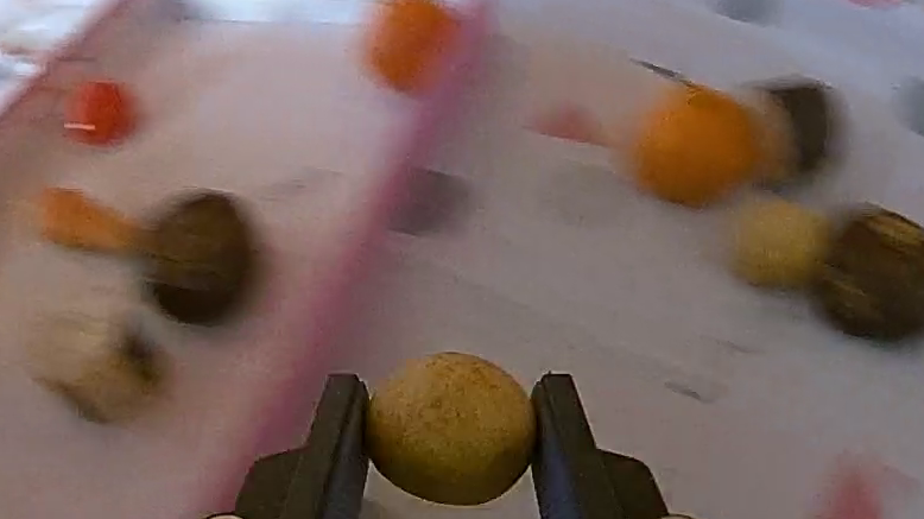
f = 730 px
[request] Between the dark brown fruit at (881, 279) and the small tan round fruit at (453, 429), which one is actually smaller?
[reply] the small tan round fruit
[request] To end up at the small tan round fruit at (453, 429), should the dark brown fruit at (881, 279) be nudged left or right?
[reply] left
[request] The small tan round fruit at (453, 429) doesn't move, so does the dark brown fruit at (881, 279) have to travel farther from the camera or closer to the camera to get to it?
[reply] closer
